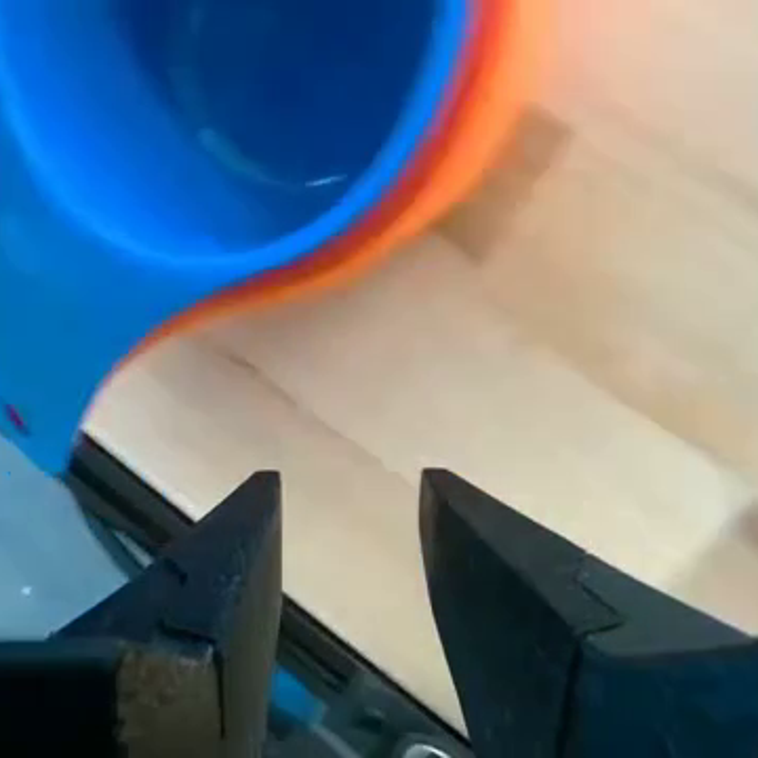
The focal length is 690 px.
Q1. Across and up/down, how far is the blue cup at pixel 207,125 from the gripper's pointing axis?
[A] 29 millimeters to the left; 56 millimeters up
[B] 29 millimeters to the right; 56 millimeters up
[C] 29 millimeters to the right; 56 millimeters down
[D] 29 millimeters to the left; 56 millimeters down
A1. [A]

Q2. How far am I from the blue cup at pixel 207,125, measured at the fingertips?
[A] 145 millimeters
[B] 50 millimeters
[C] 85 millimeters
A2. [C]

